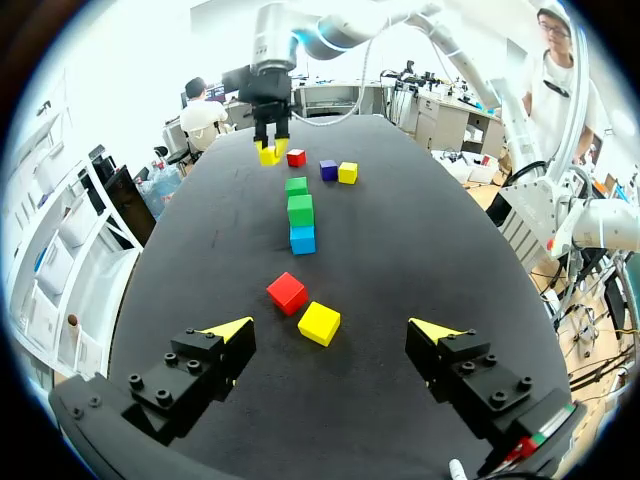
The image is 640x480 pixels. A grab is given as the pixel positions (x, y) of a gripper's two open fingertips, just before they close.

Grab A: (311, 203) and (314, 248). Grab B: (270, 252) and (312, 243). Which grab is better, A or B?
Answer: A

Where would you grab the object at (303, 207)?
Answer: [[283, 227], [322, 224]]

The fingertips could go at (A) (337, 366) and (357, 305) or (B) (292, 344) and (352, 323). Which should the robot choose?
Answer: B

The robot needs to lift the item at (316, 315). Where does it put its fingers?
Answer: [[298, 317], [344, 338]]

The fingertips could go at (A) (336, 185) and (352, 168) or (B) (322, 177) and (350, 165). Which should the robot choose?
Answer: A

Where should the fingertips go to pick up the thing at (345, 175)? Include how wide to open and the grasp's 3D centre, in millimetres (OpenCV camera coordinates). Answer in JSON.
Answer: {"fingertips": [[335, 184], [362, 171]], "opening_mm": 76, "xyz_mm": [38, -131, 395]}

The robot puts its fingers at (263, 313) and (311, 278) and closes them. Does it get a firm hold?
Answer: Yes

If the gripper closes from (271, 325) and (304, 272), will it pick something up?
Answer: Yes

